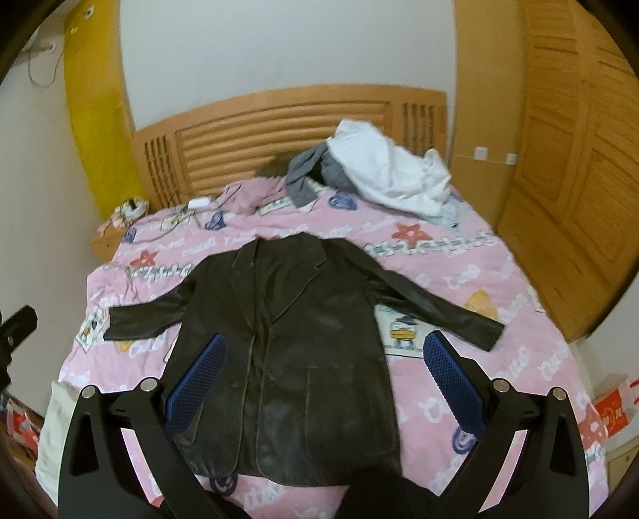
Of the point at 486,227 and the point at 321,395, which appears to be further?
the point at 486,227

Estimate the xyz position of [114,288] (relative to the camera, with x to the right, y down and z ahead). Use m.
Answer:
(-0.814, 0.093, 0.708)

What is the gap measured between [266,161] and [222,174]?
258 mm

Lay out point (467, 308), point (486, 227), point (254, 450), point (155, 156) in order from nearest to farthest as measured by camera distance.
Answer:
1. point (254, 450)
2. point (467, 308)
3. point (486, 227)
4. point (155, 156)

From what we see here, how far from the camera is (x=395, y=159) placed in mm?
966

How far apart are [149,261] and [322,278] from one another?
0.723m

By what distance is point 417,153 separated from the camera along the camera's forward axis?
1.123m

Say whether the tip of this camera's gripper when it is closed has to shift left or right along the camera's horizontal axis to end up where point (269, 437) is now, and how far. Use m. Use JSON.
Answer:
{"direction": "left", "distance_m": 0.102}

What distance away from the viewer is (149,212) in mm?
1220

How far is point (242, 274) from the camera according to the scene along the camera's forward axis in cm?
74.4

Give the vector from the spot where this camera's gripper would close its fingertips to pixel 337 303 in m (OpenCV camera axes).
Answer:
(0.044, 0.063, 0.493)

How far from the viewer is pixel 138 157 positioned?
102.7cm

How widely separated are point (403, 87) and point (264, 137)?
0.736 metres

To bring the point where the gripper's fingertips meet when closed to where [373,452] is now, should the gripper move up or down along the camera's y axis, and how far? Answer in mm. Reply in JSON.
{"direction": "down", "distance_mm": 315}

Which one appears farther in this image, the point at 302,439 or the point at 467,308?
the point at 467,308

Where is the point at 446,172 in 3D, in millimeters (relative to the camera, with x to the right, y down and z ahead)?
(542, -394, 891)

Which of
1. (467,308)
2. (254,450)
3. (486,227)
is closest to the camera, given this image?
(254,450)

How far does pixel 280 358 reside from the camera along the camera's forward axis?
53.0cm

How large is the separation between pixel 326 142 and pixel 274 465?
110.2 cm

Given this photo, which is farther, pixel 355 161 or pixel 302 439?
pixel 355 161

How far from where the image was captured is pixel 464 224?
2.848 feet

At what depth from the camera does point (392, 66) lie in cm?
85.9

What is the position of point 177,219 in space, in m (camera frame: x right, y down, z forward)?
(-0.708, -0.224, 1.050)

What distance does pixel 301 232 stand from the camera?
864mm

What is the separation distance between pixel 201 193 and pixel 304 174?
2.085 ft

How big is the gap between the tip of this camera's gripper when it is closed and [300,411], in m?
0.404

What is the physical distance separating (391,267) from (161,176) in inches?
51.16
